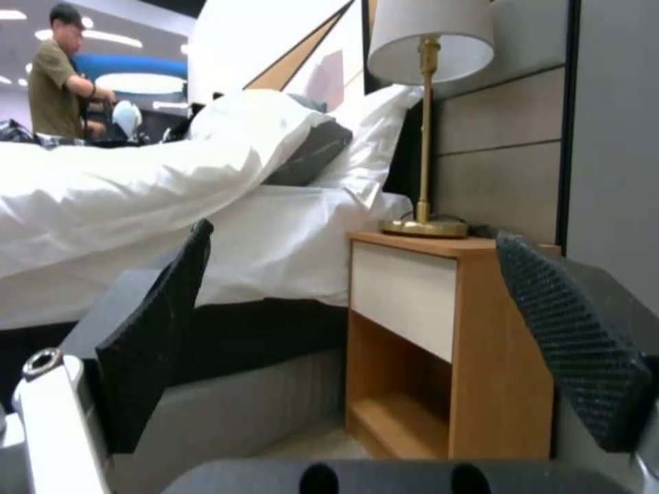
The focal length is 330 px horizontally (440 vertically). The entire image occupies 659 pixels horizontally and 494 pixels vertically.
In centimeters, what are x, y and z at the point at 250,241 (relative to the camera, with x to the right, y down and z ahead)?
(-17.7, -0.8, 74.4)

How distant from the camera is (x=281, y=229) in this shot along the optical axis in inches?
31.01

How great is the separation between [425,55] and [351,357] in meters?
0.625

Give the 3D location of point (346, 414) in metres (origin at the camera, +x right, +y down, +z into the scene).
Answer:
(0.044, 0.351, 0.932)

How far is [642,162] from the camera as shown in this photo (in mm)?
645

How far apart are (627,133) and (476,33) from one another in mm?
335

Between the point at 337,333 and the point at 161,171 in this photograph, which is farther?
the point at 337,333

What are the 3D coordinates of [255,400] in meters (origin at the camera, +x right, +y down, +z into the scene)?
(-0.184, 0.284, 0.823)

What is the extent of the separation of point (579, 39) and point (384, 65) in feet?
1.453

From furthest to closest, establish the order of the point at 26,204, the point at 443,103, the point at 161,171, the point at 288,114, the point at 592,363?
the point at 443,103, the point at 288,114, the point at 161,171, the point at 26,204, the point at 592,363

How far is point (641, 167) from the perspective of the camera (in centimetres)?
64.6

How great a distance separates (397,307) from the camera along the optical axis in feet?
2.412

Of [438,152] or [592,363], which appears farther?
[438,152]

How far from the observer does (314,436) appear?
0.887 m

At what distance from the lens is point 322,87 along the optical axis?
1442mm

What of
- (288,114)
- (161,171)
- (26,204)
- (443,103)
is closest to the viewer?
(26,204)

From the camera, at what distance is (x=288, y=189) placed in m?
0.824

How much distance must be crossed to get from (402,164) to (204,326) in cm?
72.3

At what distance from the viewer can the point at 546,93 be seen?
2.562 feet

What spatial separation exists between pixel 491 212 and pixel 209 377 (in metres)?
0.784

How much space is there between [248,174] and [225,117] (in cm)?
19.4

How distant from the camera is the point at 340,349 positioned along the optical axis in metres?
0.988

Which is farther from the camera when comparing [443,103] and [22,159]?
[443,103]
